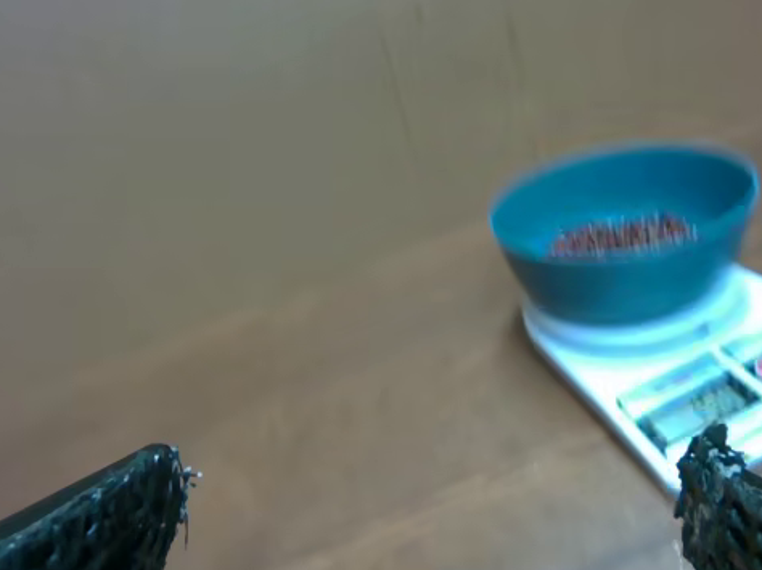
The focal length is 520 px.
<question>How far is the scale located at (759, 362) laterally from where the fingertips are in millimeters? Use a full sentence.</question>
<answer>I need to move sideways to line up with the scale, and the move is 184 mm right.</answer>
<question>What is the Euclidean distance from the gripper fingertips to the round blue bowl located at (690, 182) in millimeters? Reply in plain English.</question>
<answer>Distance from the fingertips to the round blue bowl: 359 mm.</answer>
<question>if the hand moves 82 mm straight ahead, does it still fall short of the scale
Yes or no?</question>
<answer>yes</answer>
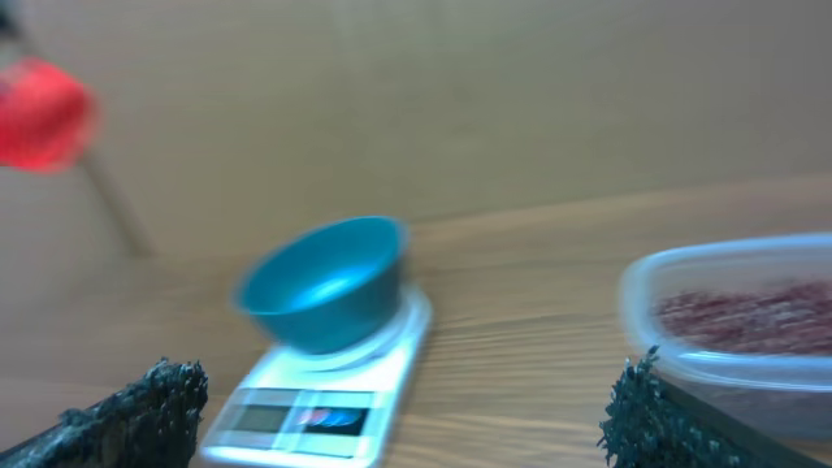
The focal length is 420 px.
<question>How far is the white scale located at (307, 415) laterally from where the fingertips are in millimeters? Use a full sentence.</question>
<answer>I need to move sideways to line up with the white scale, and the move is 87 mm left.</answer>
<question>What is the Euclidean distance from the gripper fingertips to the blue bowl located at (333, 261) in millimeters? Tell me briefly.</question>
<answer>Distance from the fingertips to the blue bowl: 396 mm.</answer>
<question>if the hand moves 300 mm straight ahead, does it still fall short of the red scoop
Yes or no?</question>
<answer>no</answer>
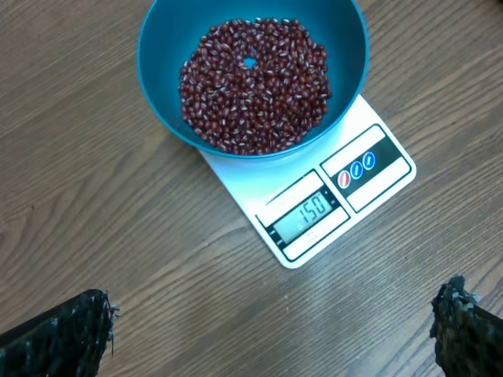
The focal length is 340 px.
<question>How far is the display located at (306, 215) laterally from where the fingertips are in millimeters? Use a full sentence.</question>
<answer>I need to move sideways to line up with the display located at (306, 215), and the move is 28 mm right.</answer>
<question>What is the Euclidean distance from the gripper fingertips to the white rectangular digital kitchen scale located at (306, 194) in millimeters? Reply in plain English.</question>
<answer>Distance from the fingertips to the white rectangular digital kitchen scale: 214 mm.</answer>
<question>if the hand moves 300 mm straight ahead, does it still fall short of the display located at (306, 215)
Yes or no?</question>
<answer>no</answer>
